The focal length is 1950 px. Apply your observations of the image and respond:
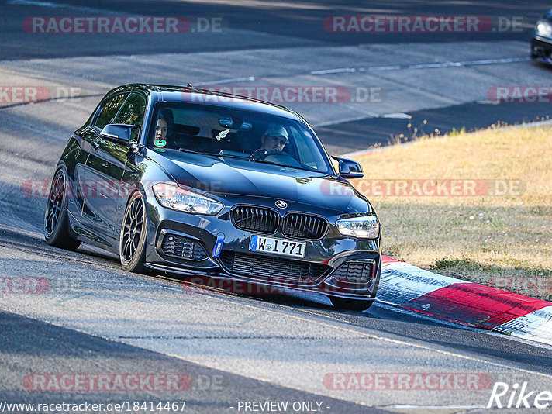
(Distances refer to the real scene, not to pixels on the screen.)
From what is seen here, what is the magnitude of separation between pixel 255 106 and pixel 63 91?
63.6ft

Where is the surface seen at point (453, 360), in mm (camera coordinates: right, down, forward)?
(1208, 1040, 13240)

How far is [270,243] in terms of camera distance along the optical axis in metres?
15.4

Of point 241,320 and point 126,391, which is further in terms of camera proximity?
point 241,320

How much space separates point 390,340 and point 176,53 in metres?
32.7

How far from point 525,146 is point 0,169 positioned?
1175cm

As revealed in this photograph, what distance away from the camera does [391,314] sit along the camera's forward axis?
17826 mm

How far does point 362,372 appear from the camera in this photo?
12.0 meters

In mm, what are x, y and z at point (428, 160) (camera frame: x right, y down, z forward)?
(2610, -790, 33401)

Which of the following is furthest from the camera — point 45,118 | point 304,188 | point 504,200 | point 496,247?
point 45,118

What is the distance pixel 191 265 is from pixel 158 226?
0.41 meters

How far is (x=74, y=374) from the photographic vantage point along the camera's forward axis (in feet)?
35.1

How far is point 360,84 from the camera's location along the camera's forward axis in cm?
4503

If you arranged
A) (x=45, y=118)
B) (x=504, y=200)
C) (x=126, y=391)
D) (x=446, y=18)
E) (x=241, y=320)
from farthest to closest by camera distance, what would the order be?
1. (x=446, y=18)
2. (x=45, y=118)
3. (x=504, y=200)
4. (x=241, y=320)
5. (x=126, y=391)

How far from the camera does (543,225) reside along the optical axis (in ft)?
83.1

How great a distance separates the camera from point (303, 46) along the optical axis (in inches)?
2016

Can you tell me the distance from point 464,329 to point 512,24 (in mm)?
49967

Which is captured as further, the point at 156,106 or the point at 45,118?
the point at 45,118

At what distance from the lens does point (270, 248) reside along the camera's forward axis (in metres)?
15.4

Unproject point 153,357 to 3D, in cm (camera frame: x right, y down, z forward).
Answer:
(-72, 89, 1151)

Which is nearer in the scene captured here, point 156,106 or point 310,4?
point 156,106

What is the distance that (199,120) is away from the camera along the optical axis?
58.5ft

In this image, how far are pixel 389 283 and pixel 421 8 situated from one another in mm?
48106
